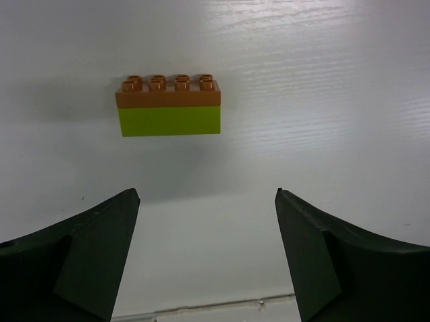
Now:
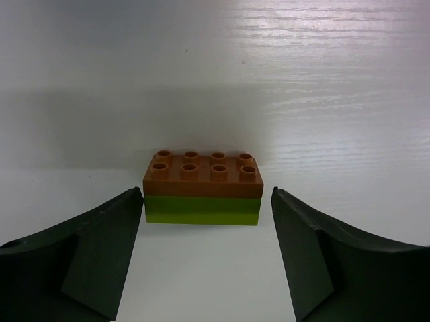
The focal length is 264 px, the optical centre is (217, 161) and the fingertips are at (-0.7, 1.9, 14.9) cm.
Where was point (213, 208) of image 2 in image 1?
[180, 117]
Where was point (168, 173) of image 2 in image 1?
[137, 88]
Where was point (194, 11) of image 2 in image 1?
out of view
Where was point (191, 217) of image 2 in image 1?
[162, 127]
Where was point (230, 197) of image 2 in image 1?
[193, 105]
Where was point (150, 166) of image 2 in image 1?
[121, 88]
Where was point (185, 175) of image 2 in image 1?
[153, 87]
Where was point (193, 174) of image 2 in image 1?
[160, 86]
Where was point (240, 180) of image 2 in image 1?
[201, 89]
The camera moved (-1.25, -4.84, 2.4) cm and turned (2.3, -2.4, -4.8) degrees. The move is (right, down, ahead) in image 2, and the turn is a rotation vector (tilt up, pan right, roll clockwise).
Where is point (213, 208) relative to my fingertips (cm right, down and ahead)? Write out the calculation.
Match in image 1: (180, 117)
Lens distortion: small
Corrected for the turn = (180, 117) rotated by (-2.3, 2.4, 4.8) degrees = (195, 126)
Shift in y = 126 - 208 = -82 px
Pixels from centre = 126 - 161 = -35 px
Depth = (focal length * move down - pixels from centre * move ahead) / shift = (264 * (-4.84) - (-35) * 2.4) / (-82) = (-1277.76 - (-84)) / (-82) = -1193.76 / (-82) = 14.6 cm
Right of the camera = (x - centre x) * depth / focal length = (213 - 217) * 14.6 / 264 = -0.2 cm
Down from the camera = (y - centre y) * depth / focal length = (208 - 161) * 14.6 / 264 = 2.6 cm
Offset = (right, down, depth) - fingertips = (-0.2, 2.6, 14.6) - (-0.7, 1.9, 14.9) = (0.5, 0.7, -0.3) cm
Would closing now pinch that exact spot? yes
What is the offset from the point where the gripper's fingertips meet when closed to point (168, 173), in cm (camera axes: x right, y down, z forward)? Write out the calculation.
Match in image 1: (137, 88)
Lens distortion: small
Corrected for the turn = (137, 88) rotated by (-2.3, 2.4, 4.8) degrees = (155, 94)
Shift in y = 94 - 173 = -79 px
Pixels from centre = 94 - 161 = -67 px
Depth = (focal length * move down - pixels from centre * move ahead) / shift = (264 * (-4.84) - (-67) * 2.4) / (-79) = (-1277.76 - (-160.8)) / (-79) = -1116.96 / (-79) = 14.1 cm
Right of the camera = (x - centre x) * depth / focal length = (168 - 217) * 14.1 / 264 = -2.6 cm
Down from the camera = (y - centre y) * depth / focal length = (173 - 161) * 14.1 / 264 = 0.6 cm
Offset = (right, down, depth) - fingertips = (-2.6, 0.6, 14.1) - (-0.7, 1.9, 14.9) = (-1.9, -1.3, -0.8) cm
Would closing now pinch that exact spot? maybe
